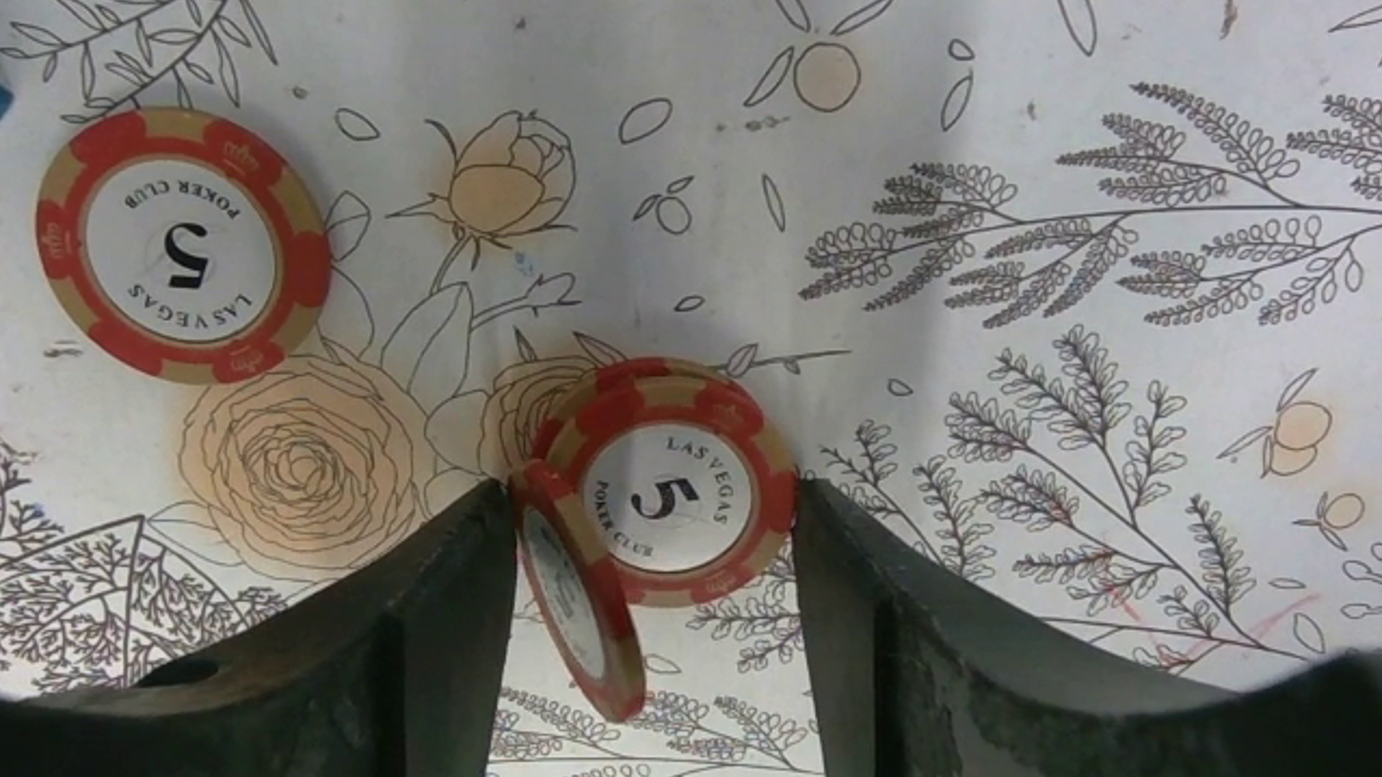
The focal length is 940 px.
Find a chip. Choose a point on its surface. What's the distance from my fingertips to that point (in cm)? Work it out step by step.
Where the fingertips would meet: at (654, 502), depth ≈ 14.9 cm
Chip: at (182, 234), depth ≈ 13.0 cm
Forward = object depth - fingertip depth = 13.0 - 14.9 = -1.9 cm
Right of the fingertips ≈ -6.6 cm
Down from the fingertips ≈ -4.0 cm
Straight-line distance = sqrt(forward^2 + right^2 + down^2) = sqrt((-1.9)^2 + (-6.6)^2 + (-4.0)^2) = 7.9 cm
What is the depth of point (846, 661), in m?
0.108
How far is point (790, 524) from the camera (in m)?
0.152
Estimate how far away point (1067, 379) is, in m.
0.147
